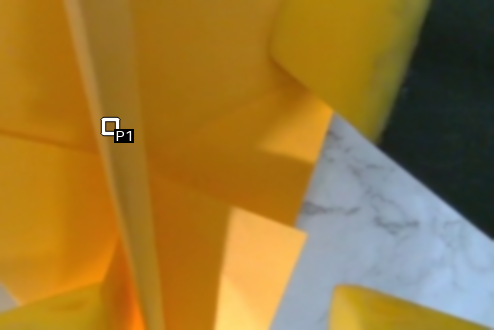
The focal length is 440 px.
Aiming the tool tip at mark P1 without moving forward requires 0.022m left and 0.040m up.
